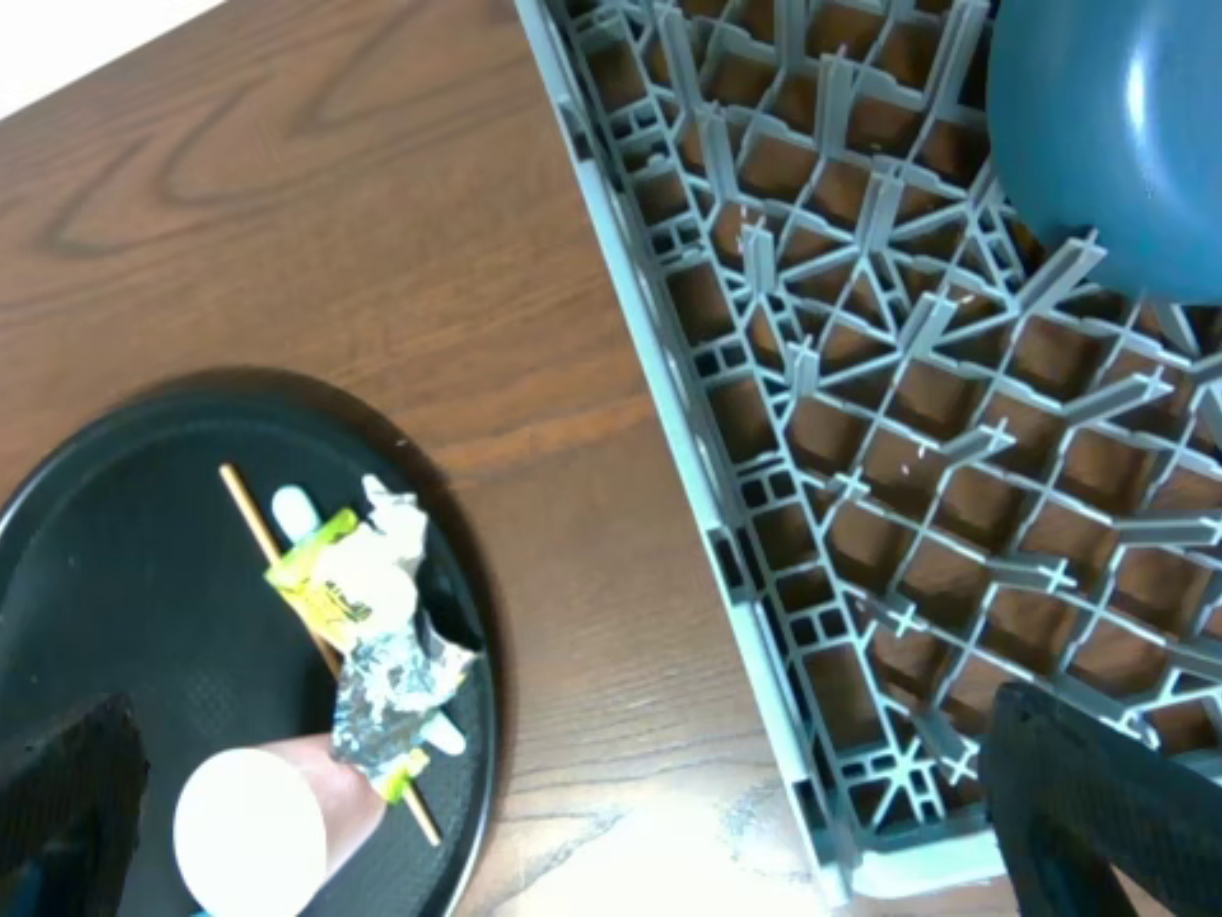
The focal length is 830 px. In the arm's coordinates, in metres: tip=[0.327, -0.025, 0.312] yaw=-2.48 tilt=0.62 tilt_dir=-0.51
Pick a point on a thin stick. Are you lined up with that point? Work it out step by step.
Thin stick: at (227, 469)
Where the gripper would land if it went straight down: (726, 626)
Gap right in the image ≈ -0.289 m
Gap up in the image ≈ 0.076 m
Image right, in the arm's axes = (cos(yaw), sin(yaw)) = (cos(-2.48), sin(-2.48)) = (-0.789, -0.614)
Image up, in the arm's axes = (-sin(yaw), cos(yaw)) = (0.614, -0.789)
Move = gap right × image right + gap up × image up = -0.289 × (-0.789, -0.614) + 0.076 × (0.614, -0.789) = (0.275, 0.117) m
Target = tip + move = (0.327, -0.025) + (0.275, 0.117) = (0.602, 0.092) m
Length of the move = √(0.275² + 0.117²) = 0.299 m
Lined up (within 0.02 m)? 0.299 ≥ 0.02, so no
